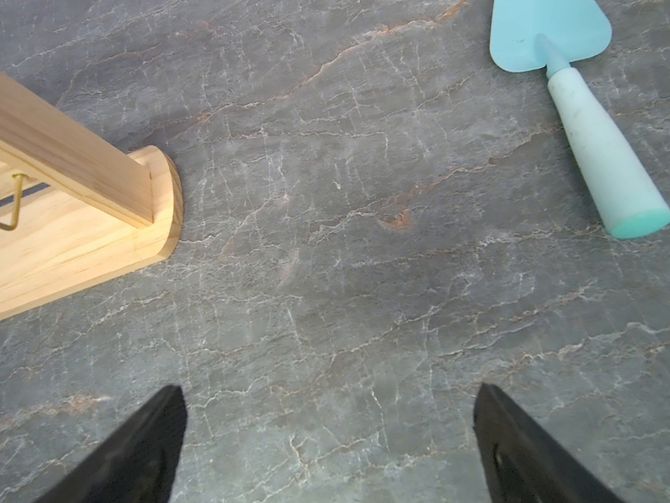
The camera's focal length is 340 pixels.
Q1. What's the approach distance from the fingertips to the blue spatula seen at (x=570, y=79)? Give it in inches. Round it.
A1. 6 inches along the approach axis.

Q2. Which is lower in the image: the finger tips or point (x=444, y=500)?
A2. In the image, point (x=444, y=500) appears lower than the finger tips.

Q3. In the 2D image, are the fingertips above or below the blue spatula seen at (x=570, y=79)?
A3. In the 2D image, the fingertips are below the blue spatula seen at (x=570, y=79).

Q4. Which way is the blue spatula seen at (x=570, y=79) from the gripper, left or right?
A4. Right.

